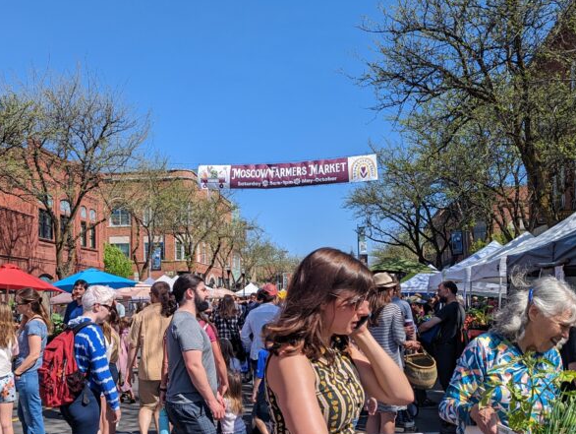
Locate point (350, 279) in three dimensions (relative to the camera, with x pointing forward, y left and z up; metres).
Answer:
(2.17, -0.21, -0.22)

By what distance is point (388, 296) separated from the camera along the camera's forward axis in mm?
6906

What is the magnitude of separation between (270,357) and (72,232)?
92.5 feet

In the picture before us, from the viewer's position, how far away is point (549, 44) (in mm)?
13278

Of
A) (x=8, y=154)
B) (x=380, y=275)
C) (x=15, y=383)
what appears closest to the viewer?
(x=380, y=275)

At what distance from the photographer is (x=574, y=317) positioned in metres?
2.87

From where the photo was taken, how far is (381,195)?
39.1 metres

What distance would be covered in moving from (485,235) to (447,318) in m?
35.1

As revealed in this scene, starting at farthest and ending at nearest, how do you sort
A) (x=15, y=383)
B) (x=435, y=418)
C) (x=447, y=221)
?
(x=447, y=221), (x=435, y=418), (x=15, y=383)

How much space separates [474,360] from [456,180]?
2266 cm

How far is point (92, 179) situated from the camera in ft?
87.1

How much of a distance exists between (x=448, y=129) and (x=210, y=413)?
11.0 m

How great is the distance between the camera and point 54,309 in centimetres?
3141

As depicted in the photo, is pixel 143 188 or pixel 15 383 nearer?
pixel 15 383

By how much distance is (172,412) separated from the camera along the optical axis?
15.5ft

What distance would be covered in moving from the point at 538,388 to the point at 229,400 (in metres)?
3.96

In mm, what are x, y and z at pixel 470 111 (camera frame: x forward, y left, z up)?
(13687, -3717, 2129)

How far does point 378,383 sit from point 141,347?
4991mm

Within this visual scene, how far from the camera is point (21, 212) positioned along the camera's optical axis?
30025mm

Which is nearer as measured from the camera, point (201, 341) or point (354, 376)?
point (354, 376)

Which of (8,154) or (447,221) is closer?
(8,154)

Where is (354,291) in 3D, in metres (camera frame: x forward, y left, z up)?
(2.17, -0.22, -0.26)

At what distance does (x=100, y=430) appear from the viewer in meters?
5.04
